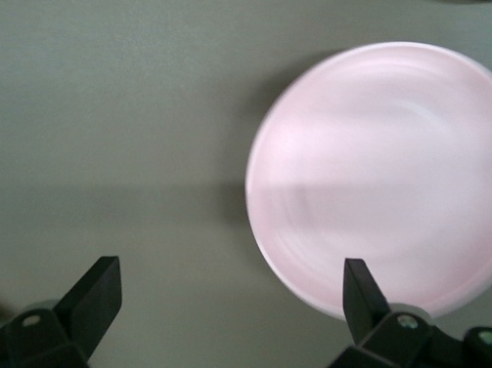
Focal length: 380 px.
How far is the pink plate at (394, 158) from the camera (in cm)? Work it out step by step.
True size ≈ 18.7 cm
Edges: (389, 43), (396, 301)
Apparent size = √((396 - 389)² + (301 - 43)²) = 258 px
Depth = focal length × true size / apparent size = 380 × 18.7 / 258 = 27.5 cm
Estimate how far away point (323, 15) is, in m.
0.258
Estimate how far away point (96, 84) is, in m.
0.265
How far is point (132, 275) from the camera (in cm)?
28.9
